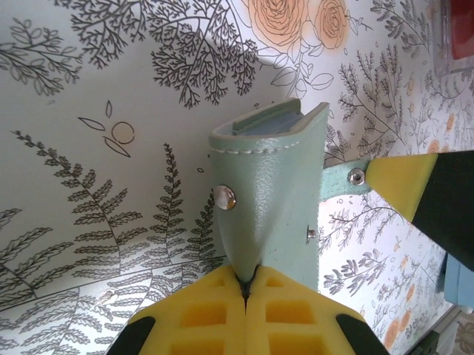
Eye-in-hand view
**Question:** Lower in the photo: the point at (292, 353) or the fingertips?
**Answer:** the point at (292, 353)

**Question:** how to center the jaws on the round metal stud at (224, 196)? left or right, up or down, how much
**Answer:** 0.6 cm to the left, 3.2 cm up

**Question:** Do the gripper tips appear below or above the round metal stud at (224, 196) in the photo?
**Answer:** below

